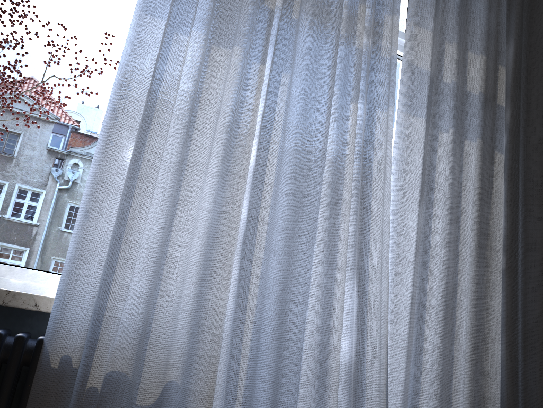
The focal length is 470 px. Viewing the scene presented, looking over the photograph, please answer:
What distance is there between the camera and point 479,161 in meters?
1.69

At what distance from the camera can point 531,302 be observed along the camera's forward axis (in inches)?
64.2

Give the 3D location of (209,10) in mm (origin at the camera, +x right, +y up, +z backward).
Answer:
(-183, 589, -1382)

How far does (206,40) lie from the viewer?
4.41ft

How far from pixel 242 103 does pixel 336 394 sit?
2.70ft

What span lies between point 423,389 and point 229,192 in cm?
80

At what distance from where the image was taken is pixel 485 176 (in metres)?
1.66

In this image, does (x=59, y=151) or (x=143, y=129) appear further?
(x=59, y=151)

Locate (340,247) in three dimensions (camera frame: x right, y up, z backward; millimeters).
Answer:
(192, -99, -1307)

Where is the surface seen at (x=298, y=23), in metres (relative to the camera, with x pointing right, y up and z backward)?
(0.09, 0.59, -1.48)

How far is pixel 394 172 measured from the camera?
1541 mm

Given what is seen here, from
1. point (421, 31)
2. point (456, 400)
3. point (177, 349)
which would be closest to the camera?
point (177, 349)

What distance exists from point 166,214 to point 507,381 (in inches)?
46.6

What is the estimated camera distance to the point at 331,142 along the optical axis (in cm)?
143

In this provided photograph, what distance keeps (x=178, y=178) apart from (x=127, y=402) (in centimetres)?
55

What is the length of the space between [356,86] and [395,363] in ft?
2.76

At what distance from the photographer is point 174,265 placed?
1.16 metres

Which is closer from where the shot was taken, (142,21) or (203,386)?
(203,386)

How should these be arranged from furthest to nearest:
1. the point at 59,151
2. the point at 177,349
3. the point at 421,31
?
1. the point at 421,31
2. the point at 59,151
3. the point at 177,349

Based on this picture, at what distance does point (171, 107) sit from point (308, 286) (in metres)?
0.60

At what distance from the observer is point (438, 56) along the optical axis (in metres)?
1.65

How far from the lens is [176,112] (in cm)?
129

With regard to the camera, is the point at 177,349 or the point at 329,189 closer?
the point at 177,349
